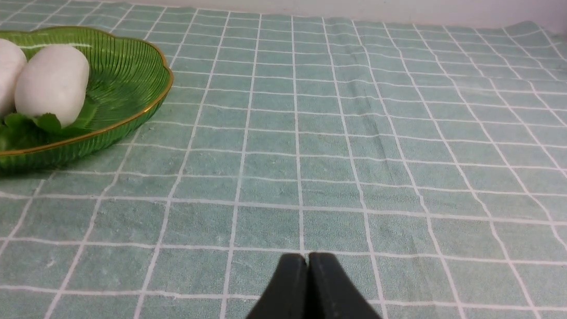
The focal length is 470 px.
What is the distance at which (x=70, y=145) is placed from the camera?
349mm

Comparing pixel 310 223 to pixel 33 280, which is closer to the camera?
pixel 33 280

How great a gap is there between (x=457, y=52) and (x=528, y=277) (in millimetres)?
435

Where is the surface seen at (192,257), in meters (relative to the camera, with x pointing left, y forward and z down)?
(0.060, 0.309, 0.065)

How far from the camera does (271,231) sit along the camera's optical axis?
0.34m

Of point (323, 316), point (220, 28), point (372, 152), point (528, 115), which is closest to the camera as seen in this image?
point (323, 316)

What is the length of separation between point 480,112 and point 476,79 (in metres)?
0.10

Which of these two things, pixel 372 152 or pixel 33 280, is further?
pixel 372 152

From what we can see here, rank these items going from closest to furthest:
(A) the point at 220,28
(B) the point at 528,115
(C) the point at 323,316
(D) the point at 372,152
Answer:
(C) the point at 323,316 < (D) the point at 372,152 < (B) the point at 528,115 < (A) the point at 220,28

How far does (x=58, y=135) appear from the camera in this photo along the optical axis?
379mm

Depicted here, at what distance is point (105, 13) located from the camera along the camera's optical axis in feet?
2.30

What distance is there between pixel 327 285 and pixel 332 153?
0.34m

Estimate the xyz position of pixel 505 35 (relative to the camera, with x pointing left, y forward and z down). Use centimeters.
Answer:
(-35.2, 74.6, -19.6)

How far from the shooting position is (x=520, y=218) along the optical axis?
36.9 cm

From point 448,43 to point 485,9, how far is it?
12.2cm

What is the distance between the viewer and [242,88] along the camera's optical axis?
0.53m

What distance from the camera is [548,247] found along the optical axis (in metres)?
0.34

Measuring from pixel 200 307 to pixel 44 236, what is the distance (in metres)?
0.12

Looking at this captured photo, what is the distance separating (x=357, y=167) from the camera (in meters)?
0.41

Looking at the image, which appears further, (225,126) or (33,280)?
(225,126)

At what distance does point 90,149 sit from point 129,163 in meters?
0.03

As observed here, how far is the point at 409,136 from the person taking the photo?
465mm

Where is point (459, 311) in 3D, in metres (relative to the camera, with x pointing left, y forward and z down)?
(-0.109, 0.289, 0.094)
